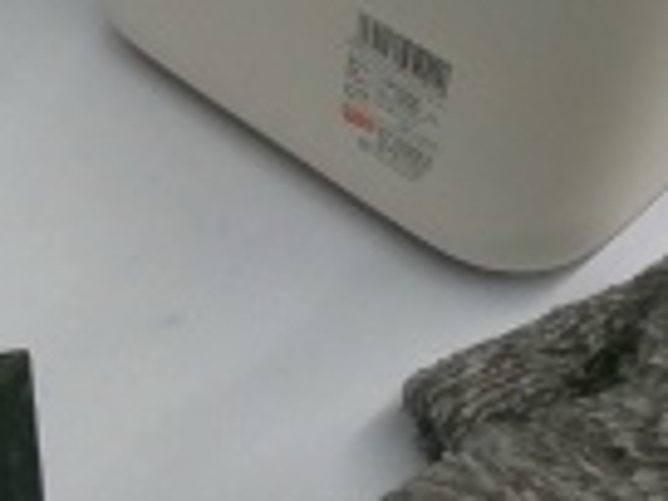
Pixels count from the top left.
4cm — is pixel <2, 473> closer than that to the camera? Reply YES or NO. NO
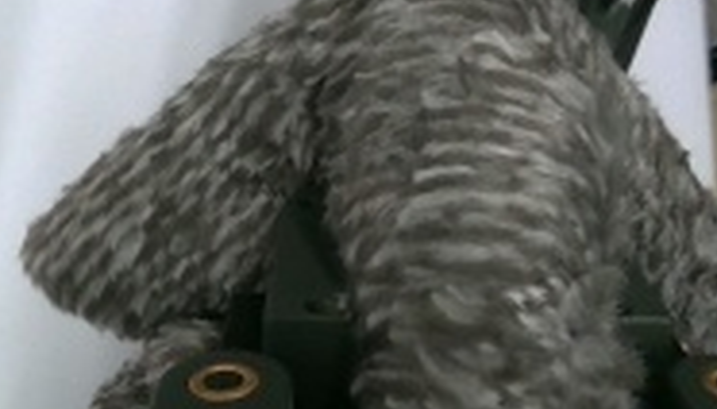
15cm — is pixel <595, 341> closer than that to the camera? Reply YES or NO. YES
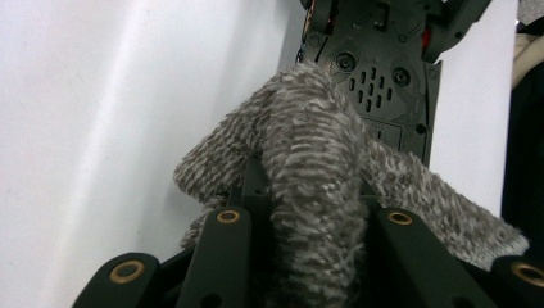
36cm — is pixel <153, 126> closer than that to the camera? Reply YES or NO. YES
